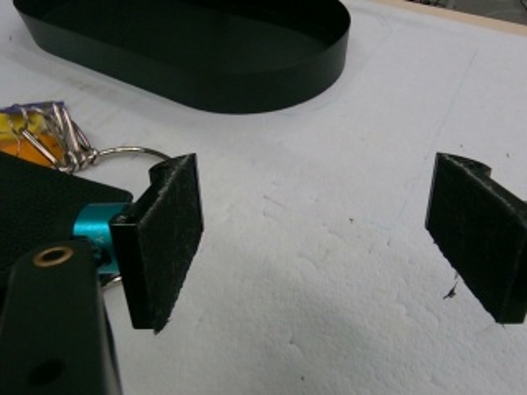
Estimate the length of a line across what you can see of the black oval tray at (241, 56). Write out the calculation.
Physical size ≈ 21.9 cm
Edge pixels: (61, 56), (345, 56)
Apparent size = 345 - 61 = 284 px
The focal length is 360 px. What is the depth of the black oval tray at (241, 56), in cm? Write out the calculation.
Depth = focal length · physical size / apparent size = 360 · 21.9 / 284 = 27.8 cm
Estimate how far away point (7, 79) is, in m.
0.266
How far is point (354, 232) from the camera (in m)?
0.170
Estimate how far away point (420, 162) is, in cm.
20.1
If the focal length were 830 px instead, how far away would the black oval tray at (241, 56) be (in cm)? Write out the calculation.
Depth = focal length · physical size / apparent size = 830 · 21.9 / 284 = 64.0 cm
